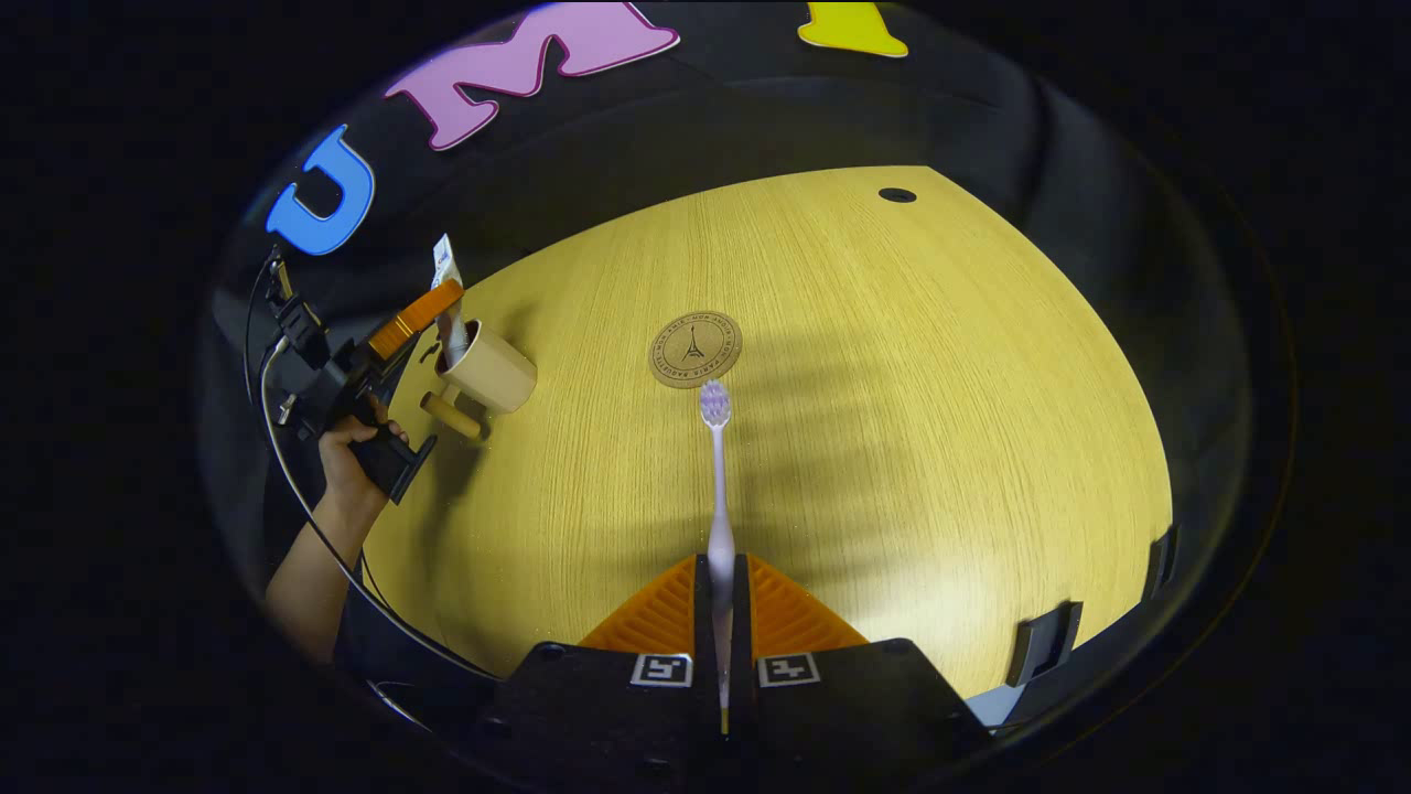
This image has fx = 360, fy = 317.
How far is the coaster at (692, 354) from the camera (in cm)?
33.7
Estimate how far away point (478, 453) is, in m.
0.350
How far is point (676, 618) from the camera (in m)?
0.094
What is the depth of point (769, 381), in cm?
28.2
